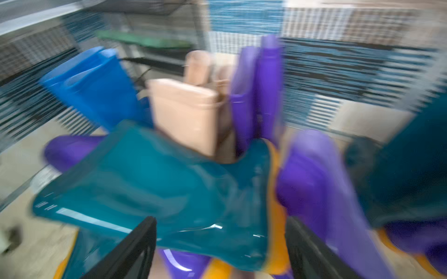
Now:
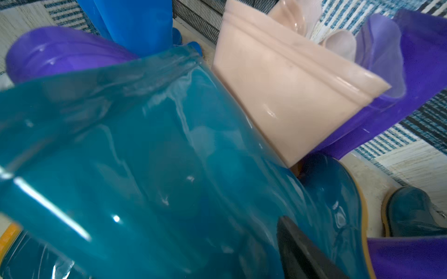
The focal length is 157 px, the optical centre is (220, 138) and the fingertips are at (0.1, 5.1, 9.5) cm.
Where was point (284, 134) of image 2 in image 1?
[193, 139]
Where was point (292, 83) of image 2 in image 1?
[182, 111]
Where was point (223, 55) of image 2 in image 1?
[156, 108]
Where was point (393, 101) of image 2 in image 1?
[243, 96]
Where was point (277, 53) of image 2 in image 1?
[173, 100]
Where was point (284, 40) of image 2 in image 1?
[174, 92]
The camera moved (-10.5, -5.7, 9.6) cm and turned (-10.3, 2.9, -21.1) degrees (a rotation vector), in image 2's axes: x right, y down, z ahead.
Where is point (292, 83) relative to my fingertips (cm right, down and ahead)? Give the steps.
Match in image 1: (182, 111)
Lens distortion: small
Corrected for the turn = (182, 111) rotated by (10.3, -2.9, 21.1) degrees = (190, 66)
Shift in x = 190 - 292 = -102 px
Pixels from centre = 190 - 220 = -30 px
Depth = (focal length * move right - pixels from centre * move ahead) / shift = (157 * (-10.5) - (-30) * 9.6) / (-102) = (-1648.5 - (-288)) / (-102) = -1360.5 / (-102) = 13.3 cm
Right of the camera: about 6.1 cm
Down from the camera: about -4.4 cm
Offset = (right, down, depth) - fingertips = (6.1, -4.4, 13.3) - (0.1, 5.1, 9.5) = (6.0, -9.5, 3.8) cm
Between the fingers? no
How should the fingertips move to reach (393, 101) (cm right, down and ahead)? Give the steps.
Match in image 1: (243, 96)
Lens distortion: small
Corrected for the turn = (243, 96) rotated by (10.3, -2.9, 21.1) degrees = (256, 76)
Shift in x = 256 - 393 = -137 px
Pixels from centre = 256 - 220 = 36 px
Depth = (focal length * move right - pixels from centre * move ahead) / shift = (157 * (-10.5) - 36 * 9.6) / (-137) = (-1648.5 - 345.6) / (-137) = -1994.1 / (-137) = 14.6 cm
Right of the camera: about 16.1 cm
Down from the camera: about -3.2 cm
Offset = (right, down, depth) - fingertips = (16.1, -3.2, 14.6) - (0.1, 5.1, 9.5) = (16.0, -8.3, 5.1) cm
Between the fingers? no
